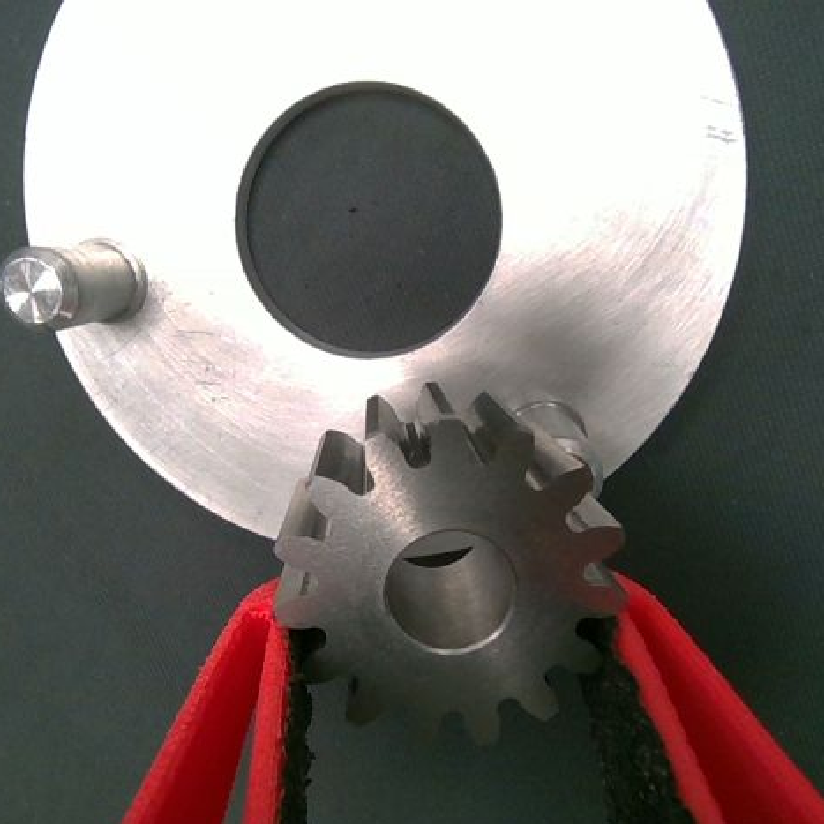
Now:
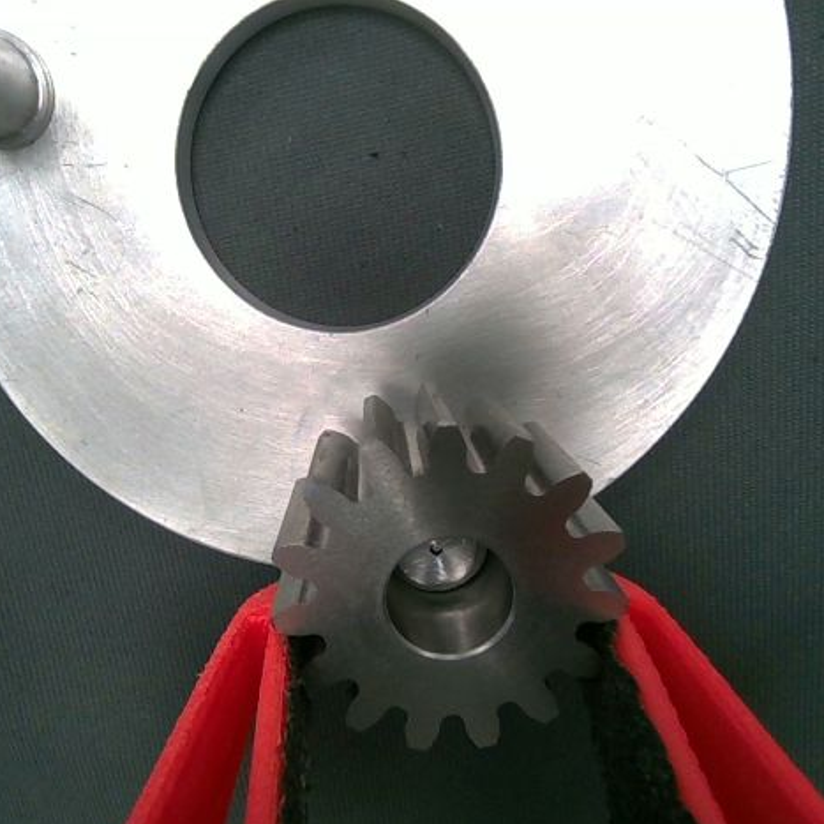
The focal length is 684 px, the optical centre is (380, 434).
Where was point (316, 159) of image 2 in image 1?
[350, 232]
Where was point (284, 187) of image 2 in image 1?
[334, 263]
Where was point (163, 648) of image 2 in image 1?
hidden
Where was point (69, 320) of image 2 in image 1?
[215, 424]
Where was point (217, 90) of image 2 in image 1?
[258, 211]
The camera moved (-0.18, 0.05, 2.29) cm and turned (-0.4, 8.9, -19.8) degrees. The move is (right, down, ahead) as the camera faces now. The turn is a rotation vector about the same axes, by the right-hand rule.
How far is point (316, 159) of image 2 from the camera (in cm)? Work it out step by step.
Same point in image 1: (350, 232)
Lens distortion: small
Corrected for the turn = (350, 232) rotated by (0.4, -8.9, 19.8) degrees = (317, 208)
Disparity in y = 208 - 159 = 49 px
Pixels from centre = 208 - 434 = -226 px
Depth = (focal length × move down - pixels from centre × move ahead) / disparity = (684 × 0.05 - (-226) × 2.29) / 49 = (34.2 - (-517.54)) / 49 = 551.74 / 49 = 11.3 cm
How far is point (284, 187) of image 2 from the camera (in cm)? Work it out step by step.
Same point in image 1: (334, 263)
Lens distortion: small
Corrected for the turn = (334, 263) rotated by (0.4, -8.9, 19.8) degrees = (291, 231)
Disparity in y = 231 - 187 = 44 px
Pixels from centre = 231 - 434 = -203 px
Depth = (focal length × move down - pixels from centre × move ahead) / disparity = (684 × 0.05 - (-203) × 2.29) / 44 = (34.2 - (-464.87)) / 44 = 499.07 / 44 = 11.3 cm
